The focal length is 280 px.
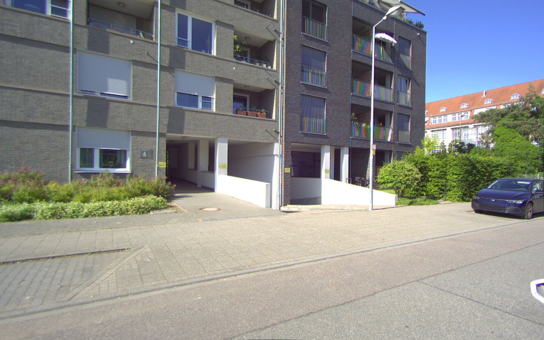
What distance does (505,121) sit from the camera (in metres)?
29.9

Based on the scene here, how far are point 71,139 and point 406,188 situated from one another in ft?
59.4

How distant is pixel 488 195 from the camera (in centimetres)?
1076

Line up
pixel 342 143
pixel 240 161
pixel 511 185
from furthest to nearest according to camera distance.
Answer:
pixel 240 161
pixel 342 143
pixel 511 185

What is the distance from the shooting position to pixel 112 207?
339 inches

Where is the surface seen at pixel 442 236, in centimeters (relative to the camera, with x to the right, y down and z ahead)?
(429, 157, 709)

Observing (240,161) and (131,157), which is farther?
(240,161)

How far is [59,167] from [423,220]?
1385 cm

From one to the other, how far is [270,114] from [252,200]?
7047mm

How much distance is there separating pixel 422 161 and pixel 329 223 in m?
13.3

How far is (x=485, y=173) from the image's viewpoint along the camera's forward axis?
17.0 metres

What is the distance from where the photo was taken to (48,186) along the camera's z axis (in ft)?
30.7

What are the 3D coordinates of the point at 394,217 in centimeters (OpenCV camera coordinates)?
(400, 144, 923)

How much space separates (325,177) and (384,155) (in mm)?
7091

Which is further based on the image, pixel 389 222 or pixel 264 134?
pixel 264 134

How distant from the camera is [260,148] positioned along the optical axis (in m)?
17.9

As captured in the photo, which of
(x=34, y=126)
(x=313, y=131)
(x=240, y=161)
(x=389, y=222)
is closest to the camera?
(x=389, y=222)

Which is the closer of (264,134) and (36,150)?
(36,150)

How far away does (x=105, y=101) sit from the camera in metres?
12.1

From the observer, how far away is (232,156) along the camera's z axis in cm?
2205

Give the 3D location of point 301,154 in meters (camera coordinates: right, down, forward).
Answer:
(2.58, -1.62, 26.55)

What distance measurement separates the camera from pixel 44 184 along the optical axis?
8757 millimetres

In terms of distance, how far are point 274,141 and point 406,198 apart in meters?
7.69
